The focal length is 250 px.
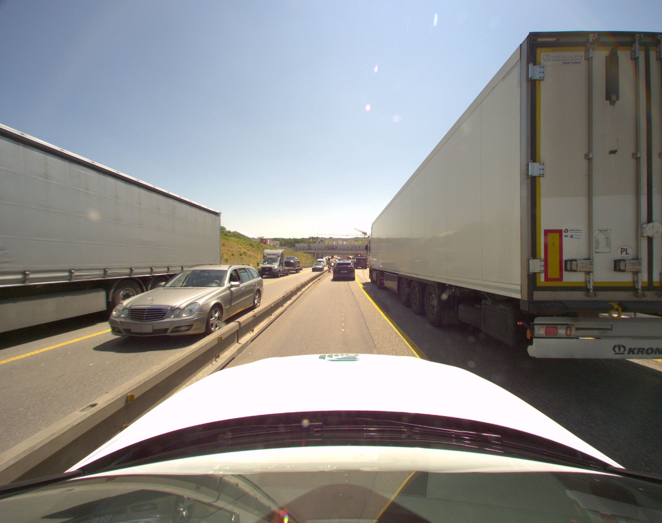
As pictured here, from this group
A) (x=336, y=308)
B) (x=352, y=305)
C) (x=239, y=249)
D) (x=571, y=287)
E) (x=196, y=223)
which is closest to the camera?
(x=571, y=287)

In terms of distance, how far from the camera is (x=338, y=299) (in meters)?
9.93

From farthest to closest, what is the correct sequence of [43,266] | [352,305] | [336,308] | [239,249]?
1. [239,249]
2. [352,305]
3. [336,308]
4. [43,266]

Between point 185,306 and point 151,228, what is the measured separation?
13.9 feet

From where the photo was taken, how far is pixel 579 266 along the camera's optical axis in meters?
2.32

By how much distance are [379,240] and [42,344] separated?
11693mm

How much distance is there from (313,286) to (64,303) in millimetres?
11249

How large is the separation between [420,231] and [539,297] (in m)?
3.92

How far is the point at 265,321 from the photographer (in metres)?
5.83

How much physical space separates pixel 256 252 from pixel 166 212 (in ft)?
157

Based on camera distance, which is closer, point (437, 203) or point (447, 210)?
point (447, 210)

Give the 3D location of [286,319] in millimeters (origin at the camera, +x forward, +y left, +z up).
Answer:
(6688, 1328, -1582)

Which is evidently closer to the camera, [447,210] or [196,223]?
[447,210]

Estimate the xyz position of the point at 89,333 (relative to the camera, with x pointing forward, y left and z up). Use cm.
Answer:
(544, 540, -159)

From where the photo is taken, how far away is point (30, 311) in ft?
15.8

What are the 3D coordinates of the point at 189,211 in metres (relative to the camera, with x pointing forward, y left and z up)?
(10.06, 5.95, 1.94)

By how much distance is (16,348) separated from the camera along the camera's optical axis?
14.8 feet

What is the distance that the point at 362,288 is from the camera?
13806mm

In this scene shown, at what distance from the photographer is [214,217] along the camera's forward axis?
12096mm

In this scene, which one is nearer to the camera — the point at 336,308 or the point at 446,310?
the point at 446,310

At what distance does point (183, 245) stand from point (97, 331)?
461 cm

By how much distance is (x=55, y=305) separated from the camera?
17.2 ft

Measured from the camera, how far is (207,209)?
11.5 m
